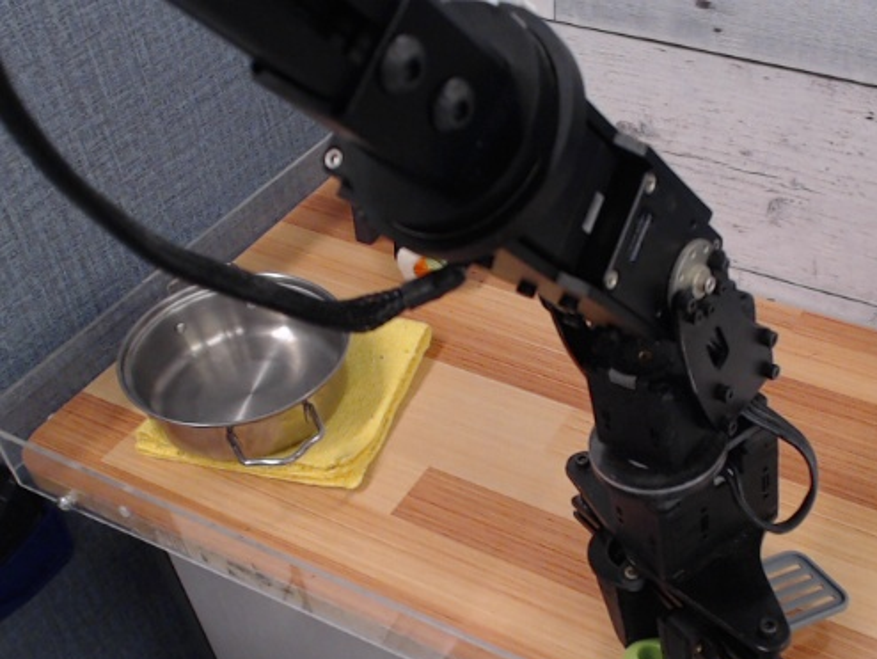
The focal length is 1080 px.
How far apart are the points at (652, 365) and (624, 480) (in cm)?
3.7
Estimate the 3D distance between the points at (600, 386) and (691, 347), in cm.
3.9
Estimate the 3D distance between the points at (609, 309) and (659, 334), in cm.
2.6
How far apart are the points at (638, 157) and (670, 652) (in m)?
0.179
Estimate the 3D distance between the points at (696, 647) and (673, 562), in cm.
2.9
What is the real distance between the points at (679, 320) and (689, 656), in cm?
12.7
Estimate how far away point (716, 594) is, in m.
0.323
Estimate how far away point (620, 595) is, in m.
0.367
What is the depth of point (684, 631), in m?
0.333
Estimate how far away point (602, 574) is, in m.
0.366
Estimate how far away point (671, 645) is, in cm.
34.3
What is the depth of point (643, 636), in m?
0.391
